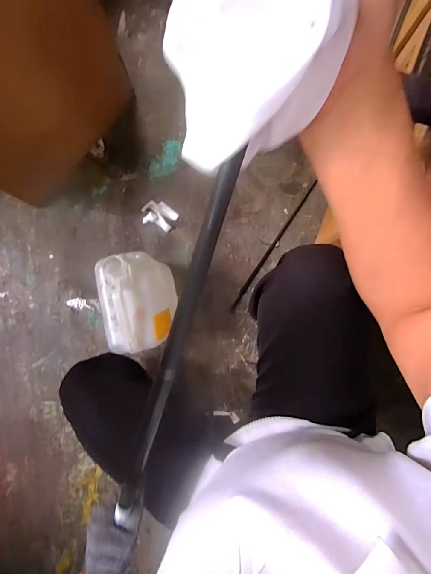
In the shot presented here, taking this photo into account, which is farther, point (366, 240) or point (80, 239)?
point (80, 239)

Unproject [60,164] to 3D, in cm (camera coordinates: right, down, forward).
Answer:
(-40.8, -32.1, 81.0)

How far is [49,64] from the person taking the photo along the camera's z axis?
634 millimetres

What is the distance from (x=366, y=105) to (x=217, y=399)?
2.315ft

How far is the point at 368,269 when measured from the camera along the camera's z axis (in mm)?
255

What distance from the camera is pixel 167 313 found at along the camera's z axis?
652mm

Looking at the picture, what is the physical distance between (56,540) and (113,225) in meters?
0.850

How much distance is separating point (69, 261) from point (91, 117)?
1.228ft

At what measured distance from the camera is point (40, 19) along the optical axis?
55.6 cm

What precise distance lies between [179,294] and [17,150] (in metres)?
0.507

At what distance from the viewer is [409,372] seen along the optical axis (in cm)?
25.8

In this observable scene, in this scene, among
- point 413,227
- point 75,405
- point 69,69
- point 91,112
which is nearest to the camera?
point 413,227

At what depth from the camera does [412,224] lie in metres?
0.218

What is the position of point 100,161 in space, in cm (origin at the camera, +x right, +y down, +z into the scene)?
(-30.8, -33.5, 82.6)

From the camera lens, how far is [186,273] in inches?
32.47

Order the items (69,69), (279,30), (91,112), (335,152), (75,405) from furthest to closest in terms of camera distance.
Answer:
(91,112) > (69,69) > (75,405) > (335,152) > (279,30)

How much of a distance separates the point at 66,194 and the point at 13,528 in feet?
2.943

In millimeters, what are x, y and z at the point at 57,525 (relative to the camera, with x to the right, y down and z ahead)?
(-418, 633, 817)

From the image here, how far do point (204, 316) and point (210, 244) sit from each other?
7.46 inches

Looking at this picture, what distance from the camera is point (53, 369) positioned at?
82.7cm

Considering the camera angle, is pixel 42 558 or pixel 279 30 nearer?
pixel 279 30

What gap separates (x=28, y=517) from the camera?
2.681 feet

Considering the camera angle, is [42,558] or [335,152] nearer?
[335,152]
